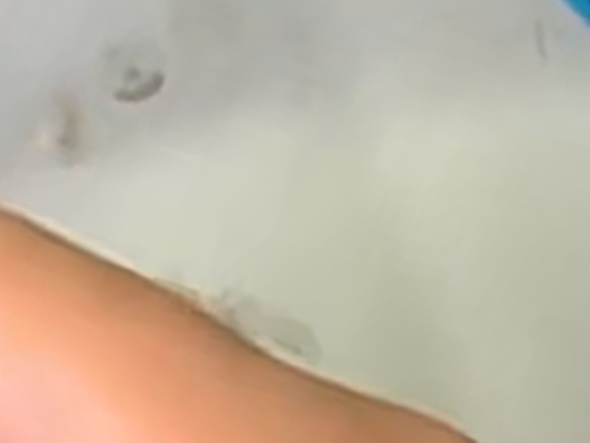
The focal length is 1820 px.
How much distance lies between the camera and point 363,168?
32.3cm

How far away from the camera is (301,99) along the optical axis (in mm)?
329

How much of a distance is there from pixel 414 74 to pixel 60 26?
0.065 meters

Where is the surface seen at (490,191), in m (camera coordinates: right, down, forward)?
(0.034, -0.005, 0.319)

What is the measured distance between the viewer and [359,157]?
32.4 centimetres

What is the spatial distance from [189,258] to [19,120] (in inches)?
1.59

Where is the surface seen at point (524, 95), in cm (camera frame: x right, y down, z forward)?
(4.1, -2.3, 32.6)

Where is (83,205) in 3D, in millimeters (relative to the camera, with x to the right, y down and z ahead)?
(-36, -3, 321)

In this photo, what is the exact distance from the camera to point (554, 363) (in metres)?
0.307

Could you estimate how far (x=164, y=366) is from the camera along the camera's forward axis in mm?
156

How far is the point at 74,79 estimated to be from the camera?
1.087 feet

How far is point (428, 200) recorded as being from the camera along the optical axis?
1.048 feet

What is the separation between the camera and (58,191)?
12.65 inches

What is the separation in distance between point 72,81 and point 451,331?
0.082 m

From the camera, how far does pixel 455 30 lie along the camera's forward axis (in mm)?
332
